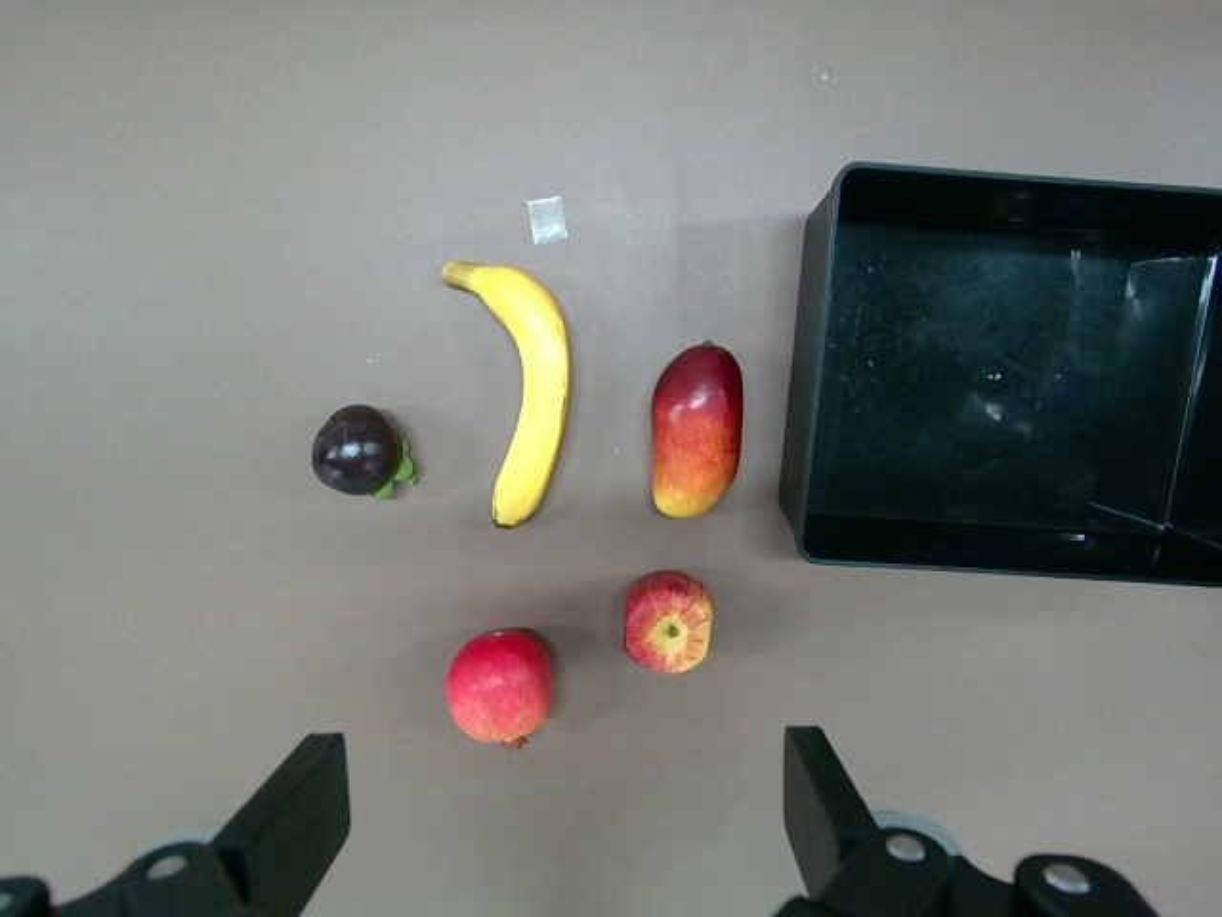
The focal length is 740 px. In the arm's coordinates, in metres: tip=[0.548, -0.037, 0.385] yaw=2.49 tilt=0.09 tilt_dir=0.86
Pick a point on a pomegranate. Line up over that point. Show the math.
Pomegranate: pixel (499, 682)
Going straight down, the gripper lands at: (605, 459)
Error right in the picture ≈ -0.076 m
Error up in the picture ≈ -0.145 m
Picture right, in the arm's axes = (cos(yaw), sin(yaw)) = (cos(2.49), sin(2.49)) = (-0.795, 0.606)
Picture up, in the arm's axes = (-sin(yaw), cos(yaw)) = (-0.606, -0.795)
Move = error right * picture right + error up * picture up = -0.076 * (-0.795, 0.606) + (-0.145) * (-0.606, -0.795) = (0.148, 0.069) m
Target = tip + move = (0.548, -0.037) + (0.148, 0.069) = (0.696, 0.032) m
Distance to move = sqrt(0.148^2 + 0.069^2) = 0.163 m
Lined up to begin with (within 0.02 m)? 0.163 >= 0.02, so no
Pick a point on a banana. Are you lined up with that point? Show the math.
Banana: pixel (516, 297)
Going straight down, the gripper lands at: (605, 459)
Error right in the picture ≈ -0.057 m
Error up in the picture ≈ 0.118 m
Picture right, in the arm's axes = (cos(yaw), sin(yaw)) = (cos(2.49), sin(2.49)) = (-0.795, 0.606)
Picture up, in the arm's axes = (-sin(yaw), cos(yaw)) = (-0.606, -0.795)
Move = error right * picture right + error up * picture up = -0.057 * (-0.795, 0.606) + 0.118 * (-0.606, -0.795) = (-0.026, -0.128) m
Target = tip + move = (0.548, -0.037) + (-0.026, -0.128) = (0.522, -0.165) m
Distance to move = sqrt((-0.026)^2 + (-0.128)^2) = 0.131 m
Lined up (within 0.02 m)? 0.131 >= 0.02, so no
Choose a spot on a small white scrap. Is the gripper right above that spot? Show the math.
Small white scrap: pixel (545, 211)
Going straight down, the gripper lands at: (605, 459)
Error right in the picture ≈ -0.039 m
Error up in the picture ≈ 0.178 m
Picture right, in the arm's axes = (cos(yaw), sin(yaw)) = (cos(2.49), sin(2.49)) = (-0.795, 0.606)
Picture up, in the arm's axes = (-sin(yaw), cos(yaw)) = (-0.606, -0.795)
Move = error right * picture right + error up * picture up = -0.039 * (-0.795, 0.606) + 0.178 * (-0.606, -0.795) = (-0.077, -0.165) m
Target = tip + move = (0.548, -0.037) + (-0.077, -0.165) = (0.471, -0.202) m
Distance to move = sqrt((-0.077)^2 + (-0.165)^2) = 0.182 m
Lined up (within 0.02 m)? 0.182 >= 0.02, so no
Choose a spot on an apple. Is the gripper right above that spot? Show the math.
Apple: pixel (669, 610)
Going straight down, the gripper lands at: (605, 459)
Error right in the picture ≈ 0.042 m
Error up in the picture ≈ -0.096 m
Picture right, in the arm's axes = (cos(yaw), sin(yaw)) = (cos(2.49), sin(2.49)) = (-0.795, 0.606)
Picture up, in the arm's axes = (-sin(yaw), cos(yaw)) = (-0.606, -0.795)
Move = error right * picture right + error up * picture up = 0.042 * (-0.795, 0.606) + (-0.096) * (-0.606, -0.795) = (0.025, 0.102) m
Target = tip + move = (0.548, -0.037) + (0.025, 0.102) = (0.573, 0.065) m
Distance to move = sqrt(0.025^2 + 0.102^2) = 0.105 m
Lined up (within 0.02 m)? 0.105 >= 0.02, so no
